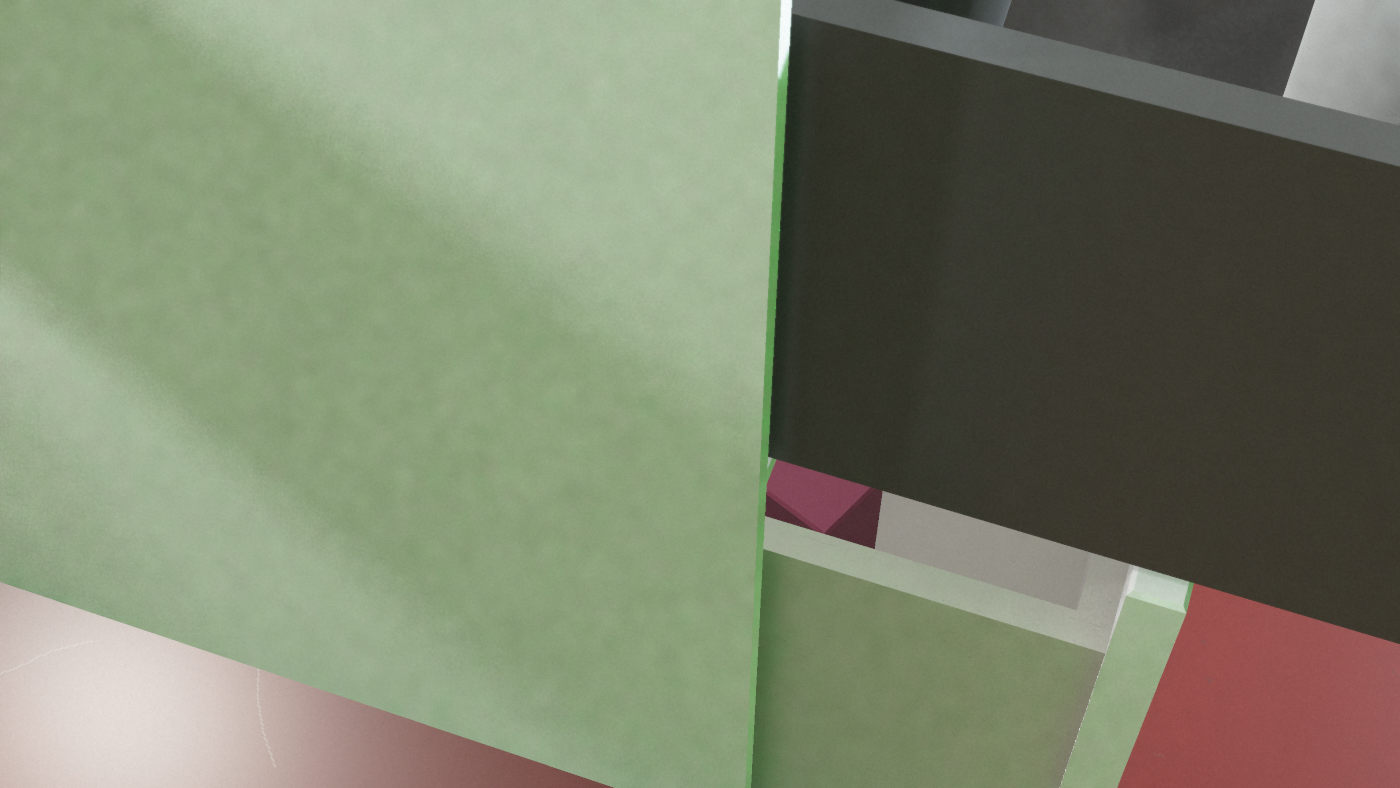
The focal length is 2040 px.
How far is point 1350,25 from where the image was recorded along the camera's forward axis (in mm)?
371

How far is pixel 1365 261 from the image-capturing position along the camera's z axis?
311 millimetres

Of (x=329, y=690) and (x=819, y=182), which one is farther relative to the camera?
(x=329, y=690)

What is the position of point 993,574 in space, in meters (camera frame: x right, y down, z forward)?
(0.082, 0.051, 0.574)

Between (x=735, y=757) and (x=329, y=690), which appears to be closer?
(x=735, y=757)

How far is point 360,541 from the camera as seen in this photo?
481 mm

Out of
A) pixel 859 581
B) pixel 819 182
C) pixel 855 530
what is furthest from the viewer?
pixel 855 530

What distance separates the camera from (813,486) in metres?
0.544

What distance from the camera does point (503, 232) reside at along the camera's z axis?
14.34 inches

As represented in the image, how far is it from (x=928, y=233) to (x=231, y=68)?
124 mm

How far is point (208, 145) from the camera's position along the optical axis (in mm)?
375

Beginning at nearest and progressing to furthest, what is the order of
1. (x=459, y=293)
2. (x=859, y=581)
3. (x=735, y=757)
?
(x=459, y=293) → (x=859, y=581) → (x=735, y=757)

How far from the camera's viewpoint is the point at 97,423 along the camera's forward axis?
0.480 meters

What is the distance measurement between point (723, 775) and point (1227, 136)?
0.263m

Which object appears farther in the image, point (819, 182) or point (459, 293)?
point (459, 293)

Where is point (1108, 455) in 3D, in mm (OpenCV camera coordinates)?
(74, 11, 371)

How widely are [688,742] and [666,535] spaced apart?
0.096m

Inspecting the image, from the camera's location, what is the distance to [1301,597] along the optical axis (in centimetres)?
38.5

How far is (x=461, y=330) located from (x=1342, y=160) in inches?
6.75

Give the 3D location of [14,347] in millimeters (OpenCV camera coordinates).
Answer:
(-156, -11, 464)

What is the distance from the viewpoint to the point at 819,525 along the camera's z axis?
0.537m

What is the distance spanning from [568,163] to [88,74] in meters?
0.095

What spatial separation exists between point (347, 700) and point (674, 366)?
0.221m
